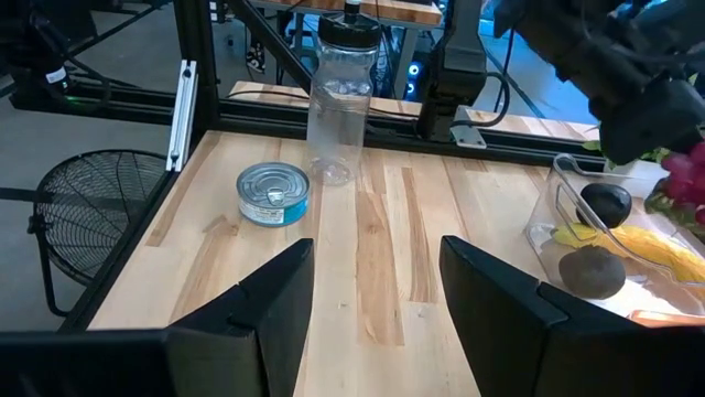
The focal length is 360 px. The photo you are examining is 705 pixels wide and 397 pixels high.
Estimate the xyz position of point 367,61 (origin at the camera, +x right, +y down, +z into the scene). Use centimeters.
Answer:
(1.8, -14.5, 38.9)

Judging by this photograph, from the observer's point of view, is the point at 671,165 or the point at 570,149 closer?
the point at 671,165

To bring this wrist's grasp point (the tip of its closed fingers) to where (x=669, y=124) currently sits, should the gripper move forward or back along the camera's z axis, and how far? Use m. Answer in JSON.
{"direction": "forward", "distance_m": 0.148}

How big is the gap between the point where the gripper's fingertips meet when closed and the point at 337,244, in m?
0.302

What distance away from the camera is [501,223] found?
47.6 cm

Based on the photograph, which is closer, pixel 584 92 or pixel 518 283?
pixel 518 283

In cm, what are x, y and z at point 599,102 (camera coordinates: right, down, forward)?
(21.6, -8.1, 30.9)

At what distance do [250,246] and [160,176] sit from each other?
19.8cm

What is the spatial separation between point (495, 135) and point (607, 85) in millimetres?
327

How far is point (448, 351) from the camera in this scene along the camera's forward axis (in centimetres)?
32.6

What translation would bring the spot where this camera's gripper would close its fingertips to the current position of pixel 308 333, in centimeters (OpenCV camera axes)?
(-4.8, 10.6, 21.3)

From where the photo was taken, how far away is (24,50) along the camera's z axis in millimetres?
482

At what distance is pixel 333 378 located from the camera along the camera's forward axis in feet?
0.966

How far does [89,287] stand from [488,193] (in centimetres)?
49.1

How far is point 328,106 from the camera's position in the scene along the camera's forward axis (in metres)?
0.421

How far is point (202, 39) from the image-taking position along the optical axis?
1.536 feet

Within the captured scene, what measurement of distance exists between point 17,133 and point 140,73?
88.1cm

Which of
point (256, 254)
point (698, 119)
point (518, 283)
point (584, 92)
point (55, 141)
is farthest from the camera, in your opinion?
point (55, 141)

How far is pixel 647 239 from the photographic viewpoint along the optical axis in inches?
16.76

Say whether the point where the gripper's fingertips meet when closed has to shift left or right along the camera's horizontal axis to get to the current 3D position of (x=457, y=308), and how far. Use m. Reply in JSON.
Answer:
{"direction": "right", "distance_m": 0.017}

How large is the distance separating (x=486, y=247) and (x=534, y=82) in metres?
3.593

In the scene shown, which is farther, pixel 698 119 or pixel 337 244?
pixel 337 244

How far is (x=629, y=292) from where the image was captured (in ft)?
1.336

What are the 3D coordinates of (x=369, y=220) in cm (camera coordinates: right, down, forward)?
(2.3, 3.0, 44.6)

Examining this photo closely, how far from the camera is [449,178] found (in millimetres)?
540

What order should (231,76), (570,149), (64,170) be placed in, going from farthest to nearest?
(231,76) > (64,170) > (570,149)

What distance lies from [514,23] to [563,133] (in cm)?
46.3
